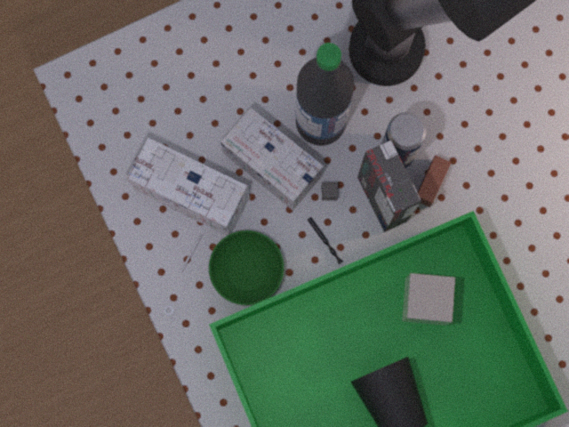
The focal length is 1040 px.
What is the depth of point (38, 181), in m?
2.29
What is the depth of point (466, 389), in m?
1.48
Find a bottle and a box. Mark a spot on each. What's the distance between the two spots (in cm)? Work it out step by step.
Bottle: at (324, 96), depth ≈ 134.0 cm
Box: at (271, 158), depth ≈ 147.0 cm
Difference across the image ≈ 10.1 cm
Depth difference = 147.0 - 134.0 = 13.0 cm
Straight-line distance = sqrt(difference across the image^2 + depth difference^2) = sqrt(10.1^2 + 13.0^2) = 16.5 cm
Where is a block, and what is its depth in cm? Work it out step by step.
Pixel: (433, 180)
Edge pixels: (422, 203), (442, 158)
Size in pixels = sqrt((442 - 422)^2 + (203 - 158)^2) = 49 px
Physical size ≈ 7.2 cm
Depth = focal length * physical size / size in pixels = 1040 * 7.2 / 49 = 152.8 cm
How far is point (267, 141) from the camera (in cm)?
147.4
